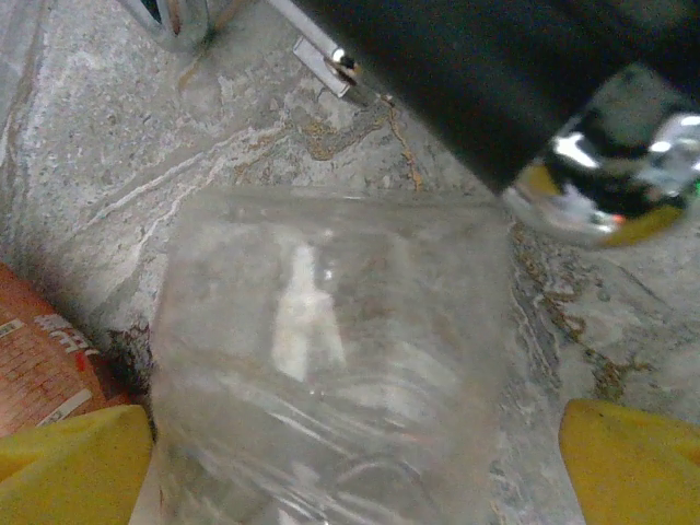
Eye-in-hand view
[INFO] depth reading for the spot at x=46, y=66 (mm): 151
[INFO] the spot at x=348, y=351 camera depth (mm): 123
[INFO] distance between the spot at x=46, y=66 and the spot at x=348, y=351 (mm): 147
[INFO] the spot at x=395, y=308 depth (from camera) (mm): 115
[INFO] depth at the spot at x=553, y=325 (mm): 100
